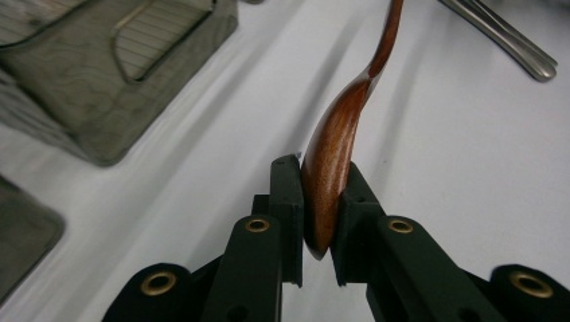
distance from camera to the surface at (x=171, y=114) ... 18.0 centimeters.
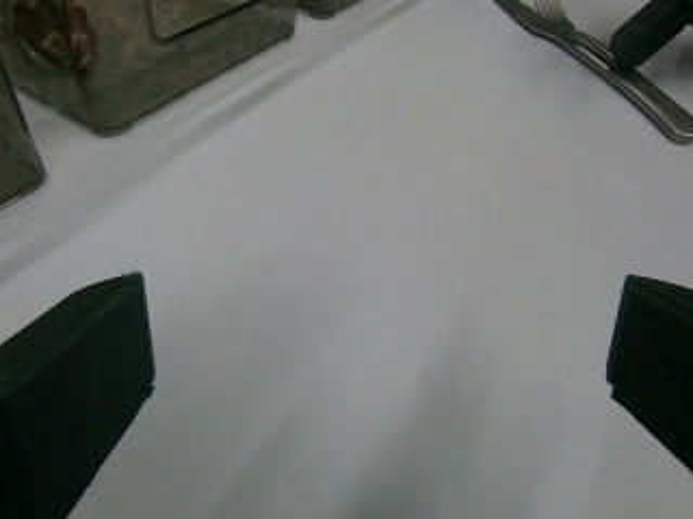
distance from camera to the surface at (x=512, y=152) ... 24.7 centimeters.
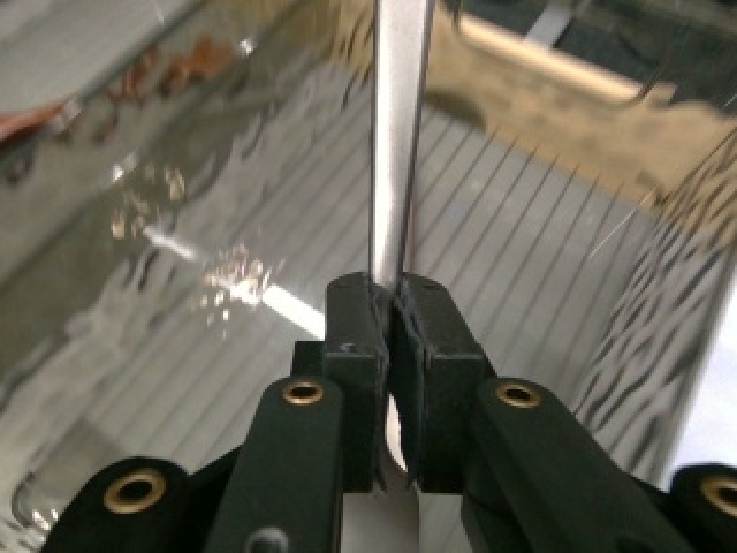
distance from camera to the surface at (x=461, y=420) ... 7.6 centimeters.
